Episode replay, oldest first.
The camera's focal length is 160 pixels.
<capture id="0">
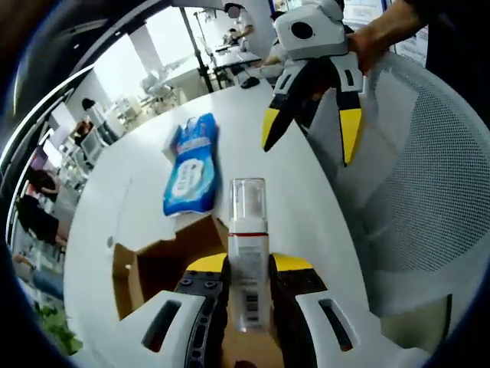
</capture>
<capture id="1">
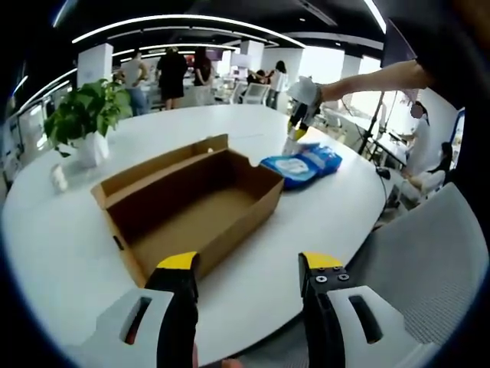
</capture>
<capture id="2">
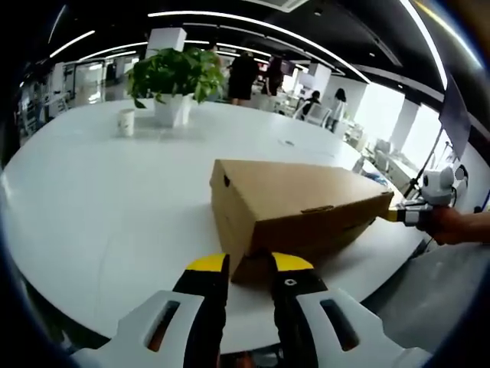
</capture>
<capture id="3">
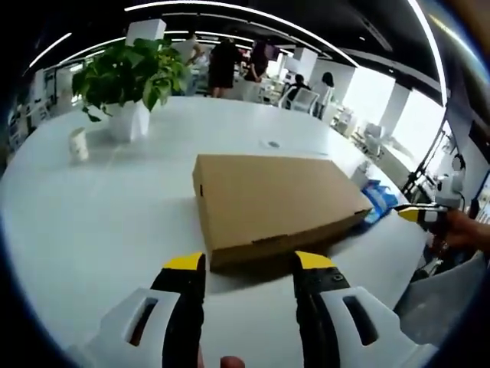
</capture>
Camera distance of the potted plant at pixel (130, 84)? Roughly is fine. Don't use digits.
Twenty-five centimetres
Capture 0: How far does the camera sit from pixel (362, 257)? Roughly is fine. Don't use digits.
Twenty-three centimetres
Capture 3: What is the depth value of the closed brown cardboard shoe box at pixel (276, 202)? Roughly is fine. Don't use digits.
Twenty centimetres
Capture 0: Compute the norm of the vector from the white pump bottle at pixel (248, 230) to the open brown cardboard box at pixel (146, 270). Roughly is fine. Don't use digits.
Twenty-one centimetres
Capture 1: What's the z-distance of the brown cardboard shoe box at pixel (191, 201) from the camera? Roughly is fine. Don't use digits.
Thirty-three centimetres
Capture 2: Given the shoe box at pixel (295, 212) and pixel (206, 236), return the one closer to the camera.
The shoe box at pixel (295, 212)
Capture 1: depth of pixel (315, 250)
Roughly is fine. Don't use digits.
Twenty-eight centimetres
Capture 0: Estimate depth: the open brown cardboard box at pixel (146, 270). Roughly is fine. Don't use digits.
Nineteen centimetres
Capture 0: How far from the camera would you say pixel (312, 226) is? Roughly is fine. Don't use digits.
Twenty-five centimetres
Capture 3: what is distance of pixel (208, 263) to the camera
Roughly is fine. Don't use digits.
Twenty-one centimetres
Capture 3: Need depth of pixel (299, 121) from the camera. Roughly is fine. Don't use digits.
Eighty-nine centimetres
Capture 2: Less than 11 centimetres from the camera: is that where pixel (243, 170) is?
No
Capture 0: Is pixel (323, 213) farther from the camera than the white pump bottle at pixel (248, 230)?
Yes
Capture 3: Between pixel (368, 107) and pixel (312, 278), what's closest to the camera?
Pixel (312, 278)
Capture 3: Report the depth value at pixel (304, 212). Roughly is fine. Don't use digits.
Twenty centimetres
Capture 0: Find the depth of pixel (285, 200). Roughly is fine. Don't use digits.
Twenty-nine centimetres
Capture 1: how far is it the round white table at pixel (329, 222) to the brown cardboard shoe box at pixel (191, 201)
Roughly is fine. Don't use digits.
Thirty-two centimetres
